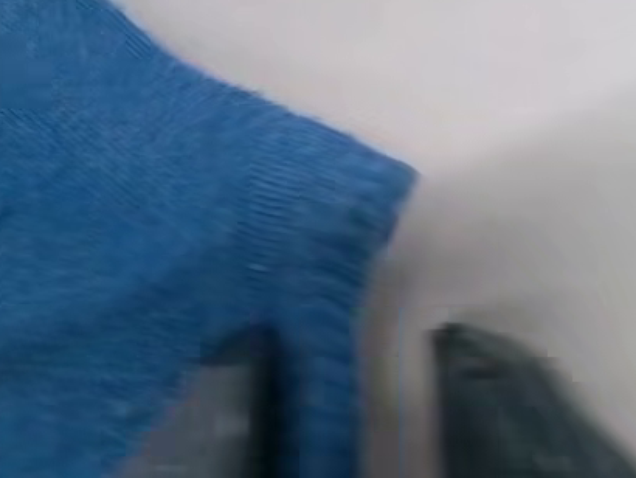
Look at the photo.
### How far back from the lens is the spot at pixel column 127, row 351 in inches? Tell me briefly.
3.7 inches, roughly.

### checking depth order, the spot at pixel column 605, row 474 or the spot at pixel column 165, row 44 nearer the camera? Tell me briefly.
Should be the spot at pixel column 605, row 474.

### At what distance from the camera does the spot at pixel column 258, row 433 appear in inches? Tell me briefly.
Around 2.7 inches.

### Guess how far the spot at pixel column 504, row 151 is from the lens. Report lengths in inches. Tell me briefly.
Roughly 5.2 inches from the viewpoint.

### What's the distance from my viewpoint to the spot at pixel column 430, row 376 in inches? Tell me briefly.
3.8 inches or so.

